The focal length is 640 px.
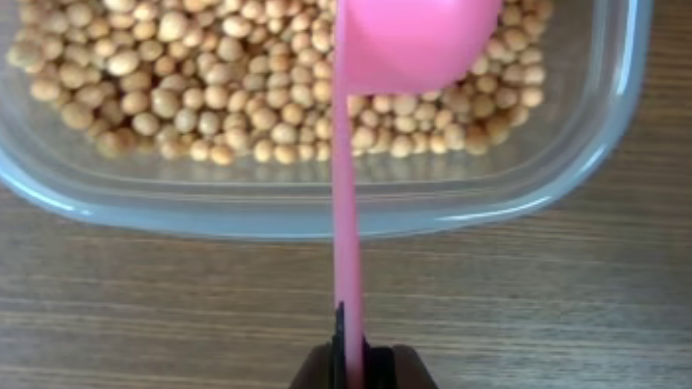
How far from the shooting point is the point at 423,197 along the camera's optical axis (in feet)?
0.502

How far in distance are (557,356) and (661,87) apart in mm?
108

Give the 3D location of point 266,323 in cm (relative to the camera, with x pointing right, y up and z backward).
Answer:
(-2.8, -4.5, -23.1)

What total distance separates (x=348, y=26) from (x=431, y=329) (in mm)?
155

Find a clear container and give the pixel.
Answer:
(553, 140)

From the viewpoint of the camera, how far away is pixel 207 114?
0.173 m

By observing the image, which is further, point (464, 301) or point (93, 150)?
point (464, 301)

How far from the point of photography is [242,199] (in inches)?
6.00

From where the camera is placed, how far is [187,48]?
0.175 m

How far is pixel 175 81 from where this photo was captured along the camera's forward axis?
6.86 inches

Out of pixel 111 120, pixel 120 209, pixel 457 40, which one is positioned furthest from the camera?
pixel 111 120

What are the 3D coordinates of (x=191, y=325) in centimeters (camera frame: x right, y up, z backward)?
(-5.4, -4.5, -22.9)

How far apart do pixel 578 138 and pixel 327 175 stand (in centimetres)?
6.4

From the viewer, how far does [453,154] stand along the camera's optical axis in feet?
0.573

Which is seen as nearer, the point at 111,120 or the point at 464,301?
the point at 111,120

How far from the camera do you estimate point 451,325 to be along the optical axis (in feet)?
0.781

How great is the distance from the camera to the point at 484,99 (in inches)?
6.95

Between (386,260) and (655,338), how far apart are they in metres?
0.112
